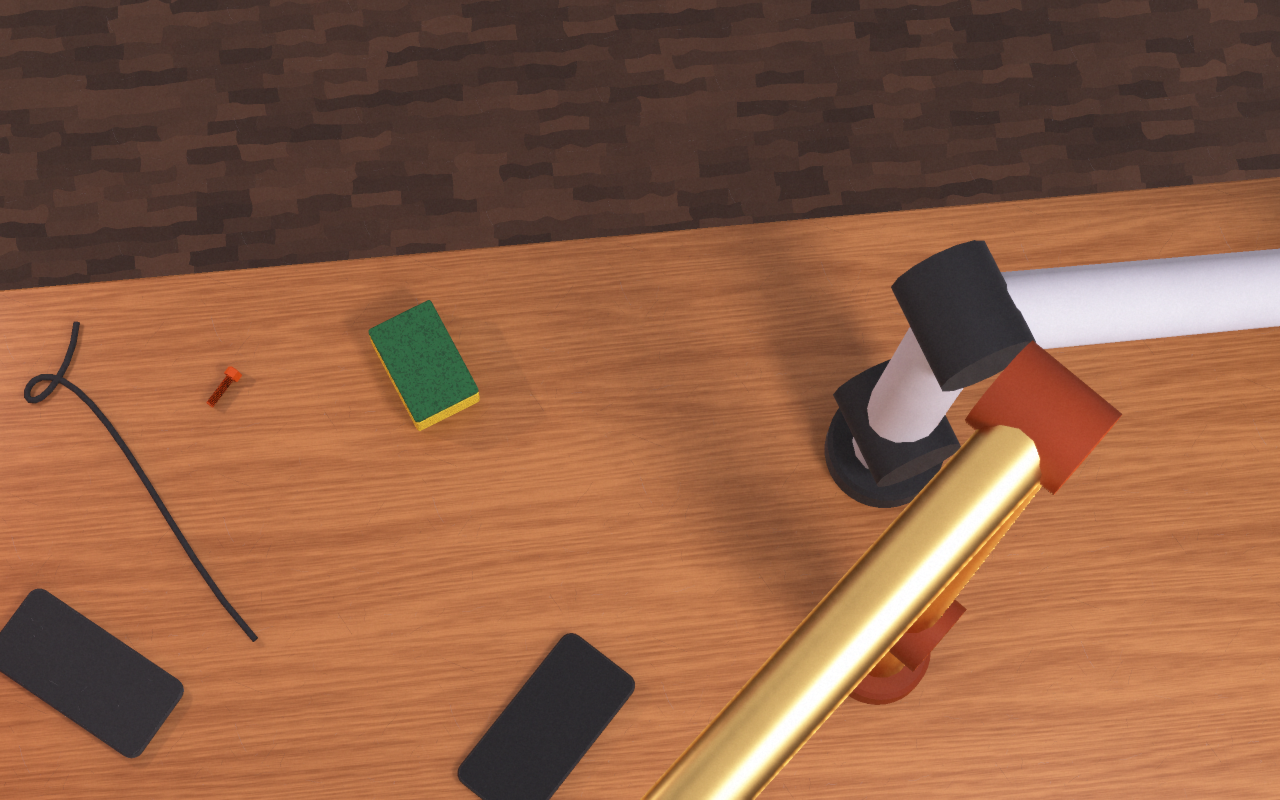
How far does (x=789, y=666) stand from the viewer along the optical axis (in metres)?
1.47

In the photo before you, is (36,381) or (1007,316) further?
(36,381)

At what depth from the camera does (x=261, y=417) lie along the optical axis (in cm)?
215.9

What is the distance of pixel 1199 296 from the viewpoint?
1857 millimetres

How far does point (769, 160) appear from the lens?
3.14 meters

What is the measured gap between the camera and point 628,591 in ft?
6.97

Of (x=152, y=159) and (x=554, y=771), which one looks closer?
(x=554, y=771)

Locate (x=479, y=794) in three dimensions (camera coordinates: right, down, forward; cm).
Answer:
(-13.2, 32.4, 206.8)

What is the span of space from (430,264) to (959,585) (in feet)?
2.09

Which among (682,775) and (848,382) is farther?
(848,382)

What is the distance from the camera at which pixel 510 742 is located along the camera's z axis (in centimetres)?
208.0

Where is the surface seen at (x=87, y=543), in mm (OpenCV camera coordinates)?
(-466, 121, 2126)

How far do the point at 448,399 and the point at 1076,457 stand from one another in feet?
2.53

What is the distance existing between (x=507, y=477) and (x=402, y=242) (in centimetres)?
100.3

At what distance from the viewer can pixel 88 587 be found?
211.6cm

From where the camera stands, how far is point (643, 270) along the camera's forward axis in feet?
7.23

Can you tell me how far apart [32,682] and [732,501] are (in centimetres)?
60.3
